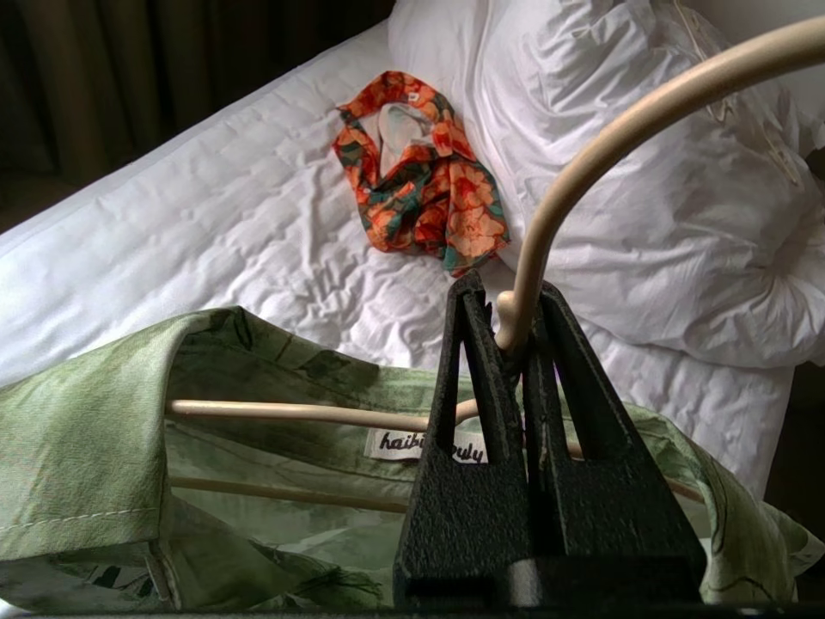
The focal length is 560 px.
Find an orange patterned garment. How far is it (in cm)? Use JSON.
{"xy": [430, 203], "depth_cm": 91.2}
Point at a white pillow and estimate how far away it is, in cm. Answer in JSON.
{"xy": [700, 263], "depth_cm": 89.0}
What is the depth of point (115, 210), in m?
0.83
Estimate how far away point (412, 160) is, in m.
0.91
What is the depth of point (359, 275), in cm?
91.1
